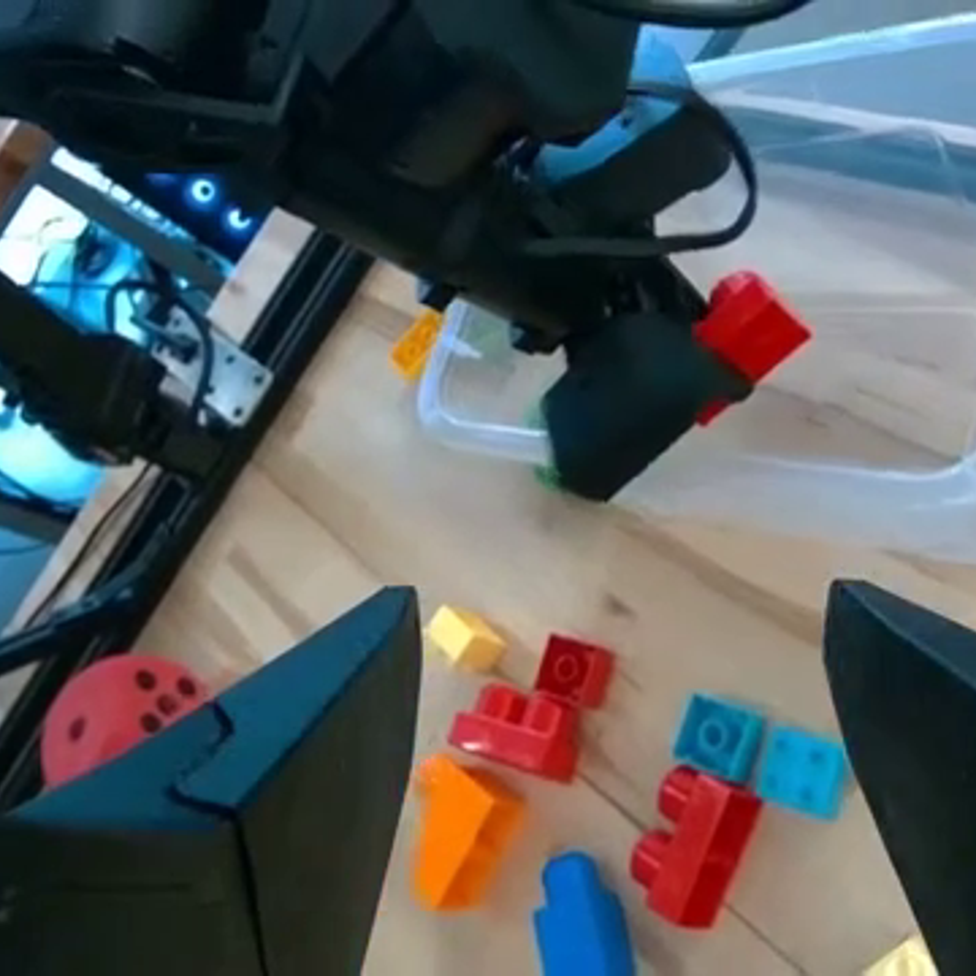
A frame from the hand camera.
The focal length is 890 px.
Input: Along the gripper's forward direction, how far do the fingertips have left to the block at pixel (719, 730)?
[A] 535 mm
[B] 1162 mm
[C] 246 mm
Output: C
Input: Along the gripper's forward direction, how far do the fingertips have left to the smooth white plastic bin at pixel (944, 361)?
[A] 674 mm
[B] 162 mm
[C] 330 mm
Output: C
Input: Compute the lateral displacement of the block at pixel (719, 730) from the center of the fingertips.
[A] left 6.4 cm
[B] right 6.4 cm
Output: B
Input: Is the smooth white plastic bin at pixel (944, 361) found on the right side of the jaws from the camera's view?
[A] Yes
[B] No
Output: A
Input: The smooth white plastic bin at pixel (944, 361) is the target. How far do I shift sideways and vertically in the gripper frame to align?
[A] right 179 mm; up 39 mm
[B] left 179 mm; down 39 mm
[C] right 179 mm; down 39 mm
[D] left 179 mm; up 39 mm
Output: C
